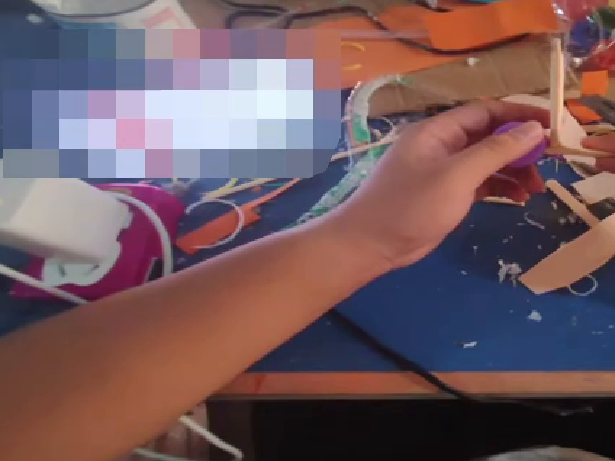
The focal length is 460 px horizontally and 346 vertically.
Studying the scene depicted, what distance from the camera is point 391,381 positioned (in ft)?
0.905

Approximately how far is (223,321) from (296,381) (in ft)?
0.256

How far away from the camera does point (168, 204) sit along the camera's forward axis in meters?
0.371

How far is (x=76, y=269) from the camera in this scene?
0.342 meters

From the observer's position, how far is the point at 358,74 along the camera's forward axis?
1.312 feet

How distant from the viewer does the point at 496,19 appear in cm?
35.2

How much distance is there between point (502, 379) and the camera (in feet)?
0.830

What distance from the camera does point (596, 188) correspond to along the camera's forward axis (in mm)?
288

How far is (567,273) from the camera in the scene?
10.34 inches

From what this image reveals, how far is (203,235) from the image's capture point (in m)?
0.370

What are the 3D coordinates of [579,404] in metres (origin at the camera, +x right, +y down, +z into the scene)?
(0.173, 0.159, 0.269)

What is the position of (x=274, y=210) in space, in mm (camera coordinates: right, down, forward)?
(-19, -19, 364)

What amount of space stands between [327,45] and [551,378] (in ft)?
1.183

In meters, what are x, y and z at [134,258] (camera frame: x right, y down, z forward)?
(-0.093, 0.022, 0.340)
